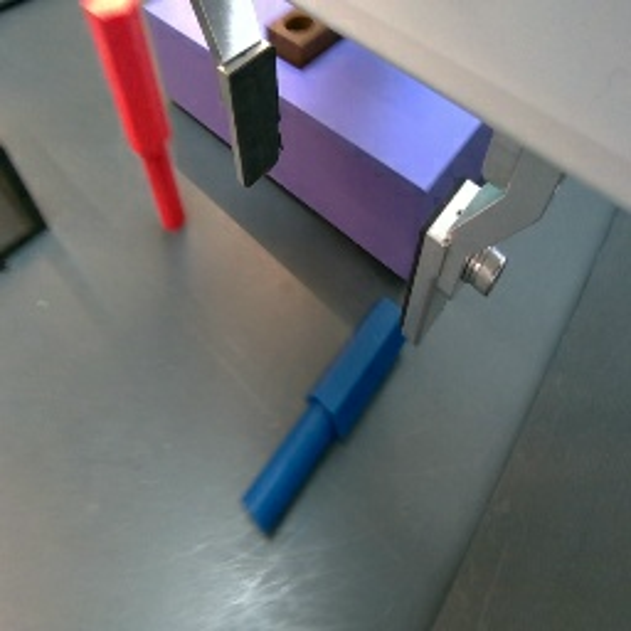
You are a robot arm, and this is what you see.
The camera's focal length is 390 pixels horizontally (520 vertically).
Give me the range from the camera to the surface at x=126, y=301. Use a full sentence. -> From where the picture was taken, the surface at x=126, y=301 is about 22.0 cm away.
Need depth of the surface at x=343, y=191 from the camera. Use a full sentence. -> The surface at x=343, y=191 has a depth from the camera of 21.7 cm.
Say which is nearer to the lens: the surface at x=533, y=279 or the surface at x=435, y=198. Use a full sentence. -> Comparing how far the surface at x=533, y=279 and the surface at x=435, y=198 are from the camera, the nearer is the surface at x=435, y=198.
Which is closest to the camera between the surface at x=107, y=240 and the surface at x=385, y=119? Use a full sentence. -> From the camera's viewpoint, the closer of the surface at x=107, y=240 and the surface at x=385, y=119 is the surface at x=385, y=119.
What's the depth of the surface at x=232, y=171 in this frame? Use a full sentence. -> The depth of the surface at x=232, y=171 is 27.2 cm.
